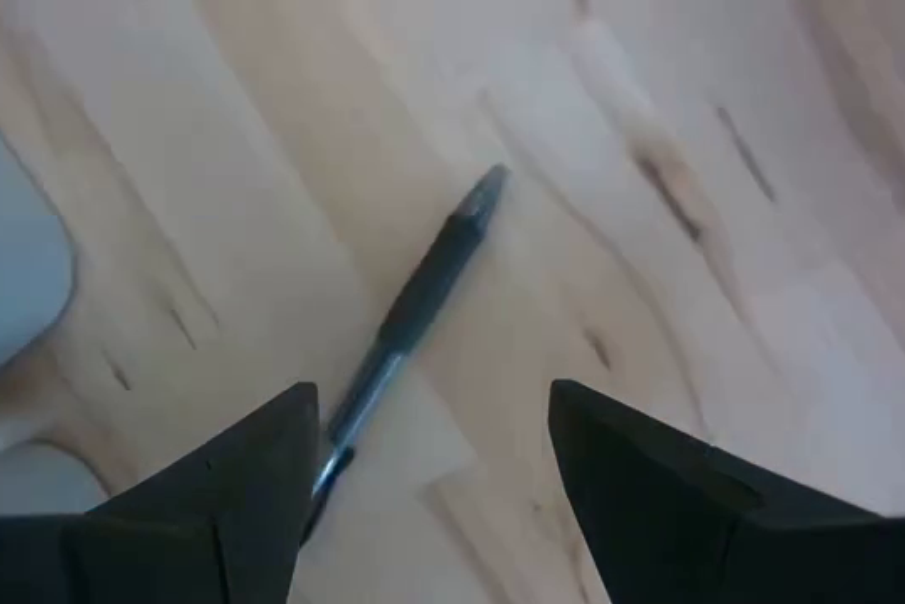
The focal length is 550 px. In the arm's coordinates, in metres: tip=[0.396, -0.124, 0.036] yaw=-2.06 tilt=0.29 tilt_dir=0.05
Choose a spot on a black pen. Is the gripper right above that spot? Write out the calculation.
Black pen: at (419, 302)
Going straight down, the gripper lands at: (444, 353)
Gap right in the image: about -0.007 m
Gap up in the image: about 0.015 m
Image right, in the arm's axes = (cos(yaw), sin(yaw)) = (cos(-2.06), sin(-2.06)) = (-0.470, -0.883)
Image up, in the arm's axes = (-sin(yaw), cos(yaw)) = (0.883, -0.470)
Move = gap right * image right + gap up * image up = -0.007 * (-0.470, -0.883) + 0.015 * (0.883, -0.470) = (0.017, -0.001) m
New position = tip + move = (0.396, -0.124) + (0.017, -0.001) = (0.413, -0.125) m
Length of the move = sqrt(0.017^2 + (-0.001)^2) = 0.017 m
Lined up (within 0.02 m)? 0.017 < 0.02, so yes
